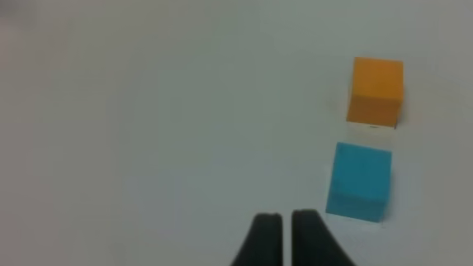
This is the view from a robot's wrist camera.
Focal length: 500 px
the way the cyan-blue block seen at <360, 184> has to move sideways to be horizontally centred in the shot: left.
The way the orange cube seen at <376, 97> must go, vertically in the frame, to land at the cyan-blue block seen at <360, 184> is down.
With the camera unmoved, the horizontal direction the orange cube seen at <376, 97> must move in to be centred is left.
